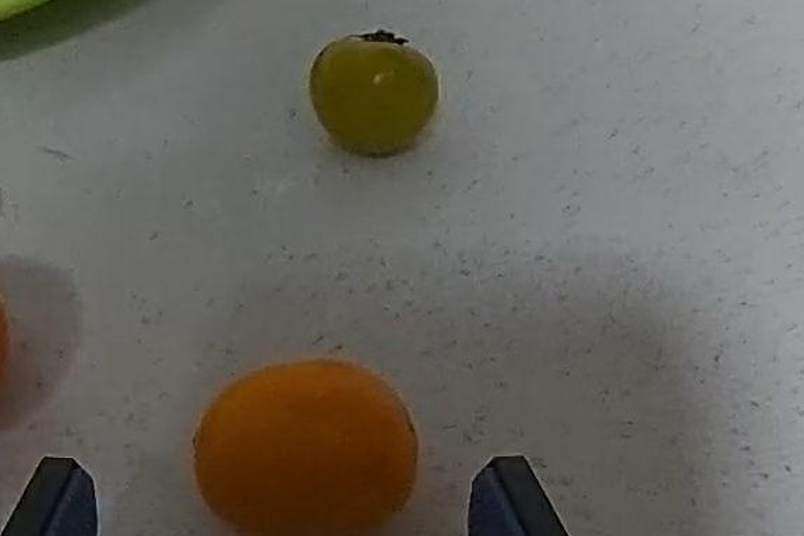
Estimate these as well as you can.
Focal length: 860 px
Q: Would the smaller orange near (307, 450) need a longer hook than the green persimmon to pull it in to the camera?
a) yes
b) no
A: b)
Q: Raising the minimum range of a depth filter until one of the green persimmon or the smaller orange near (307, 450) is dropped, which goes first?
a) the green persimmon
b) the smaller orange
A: b)
